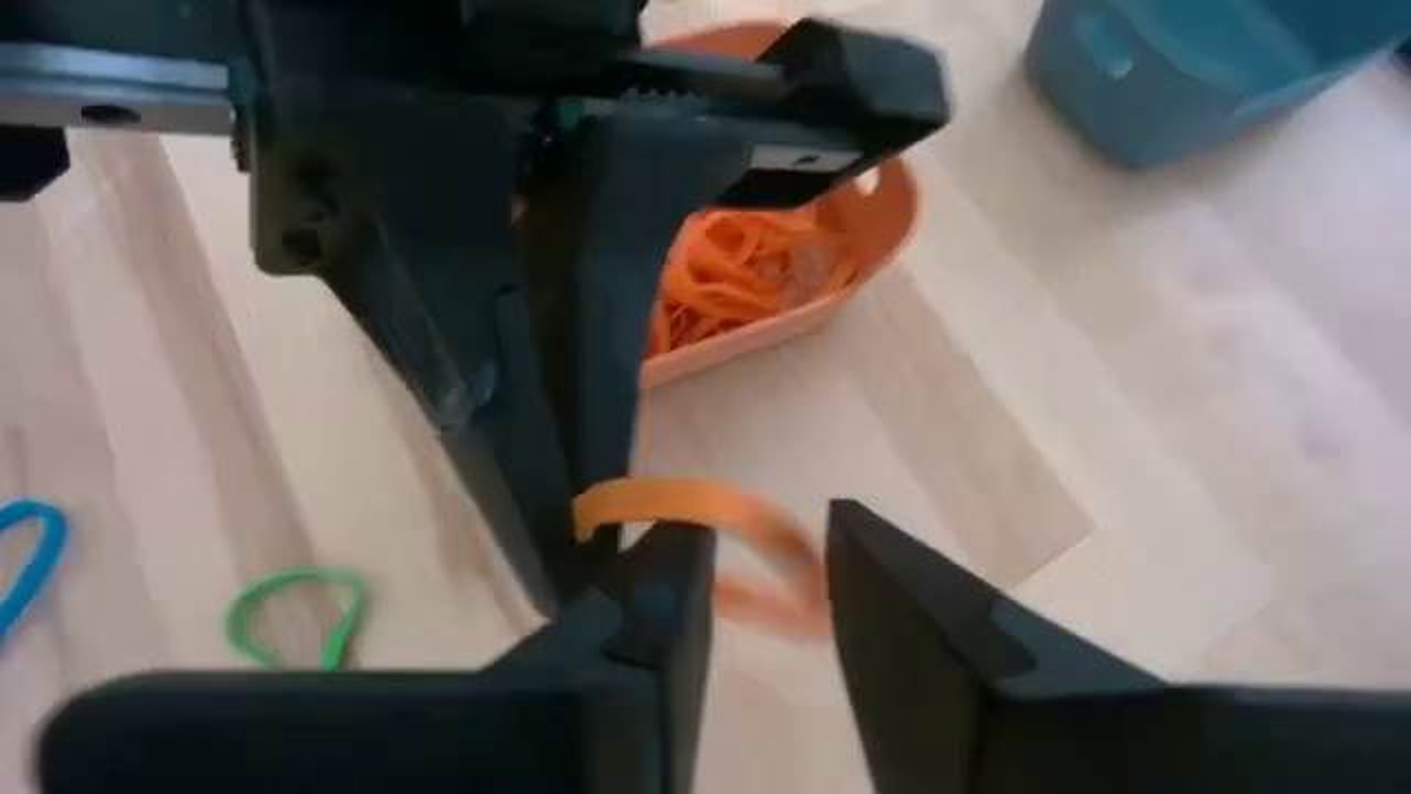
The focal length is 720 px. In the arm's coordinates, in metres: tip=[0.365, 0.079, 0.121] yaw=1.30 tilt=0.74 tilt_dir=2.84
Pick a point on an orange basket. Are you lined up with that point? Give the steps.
Orange basket: at (865, 212)
Where the gripper would land if lowered straight down: (777, 523)
Error right in the picture: about 0.047 m
Error up in the picture: about 0.132 m
Picture right, in the arm's axes = (cos(yaw), sin(yaw)) = (cos(1.30), sin(1.30)) = (0.267, 0.964)
Picture up, in the arm's axes = (-sin(yaw), cos(yaw)) = (-0.964, 0.267)
Move = error right * picture right + error up * picture up = 0.047 * (0.267, 0.964) + 0.132 * (-0.964, 0.267) = (-0.115, 0.081) m
New position = tip + move = (0.365, 0.079) + (-0.115, 0.081) = (0.250, 0.160) m
Length of the move = sqrt((-0.115)^2 + 0.081^2) = 0.141 m
Lined up (within 0.02 m)? 0.141 >= 0.02, so no
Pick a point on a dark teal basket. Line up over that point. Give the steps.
Dark teal basket: at (1162, 73)
Where the gripper would land if lowered straight down: (777, 523)
Error right in the picture: about 0.163 m
Error up in the picture: about 0.191 m
Picture right, in the arm's axes = (cos(yaw), sin(yaw)) = (cos(1.30), sin(1.30)) = (0.267, 0.964)
Picture up, in the arm's axes = (-sin(yaw), cos(yaw)) = (-0.964, 0.267)
Move = error right * picture right + error up * picture up = 0.163 * (0.267, 0.964) + 0.191 * (-0.964, 0.267) = (-0.141, 0.208) m
New position = tip + move = (0.365, 0.079) + (-0.141, 0.208) = (0.224, 0.287) m
Length of the move = sqrt((-0.141)^2 + 0.208^2) = 0.251 m
Lined up before the move (within 0.02 m)? 0.251 >= 0.02, so no
